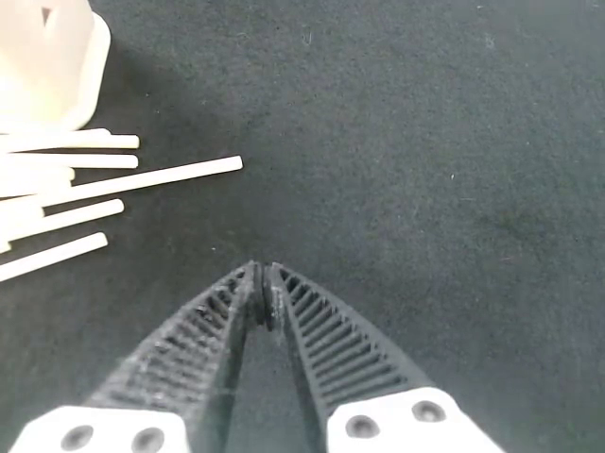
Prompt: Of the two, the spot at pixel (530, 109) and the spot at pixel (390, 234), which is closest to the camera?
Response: Should be the spot at pixel (390, 234).

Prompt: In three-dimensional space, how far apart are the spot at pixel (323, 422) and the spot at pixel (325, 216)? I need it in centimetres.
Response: About 11.5 cm apart.

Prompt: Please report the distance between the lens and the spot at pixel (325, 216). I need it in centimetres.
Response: Looks like 18.6 cm.

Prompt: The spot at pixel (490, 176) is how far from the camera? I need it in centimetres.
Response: Approximately 20.3 cm.

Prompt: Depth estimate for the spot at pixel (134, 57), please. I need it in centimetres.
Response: Roughly 20.5 cm.

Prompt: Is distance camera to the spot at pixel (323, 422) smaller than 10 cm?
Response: Yep

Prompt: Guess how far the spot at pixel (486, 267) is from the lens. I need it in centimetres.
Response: The camera is 18.6 cm from the spot at pixel (486, 267).

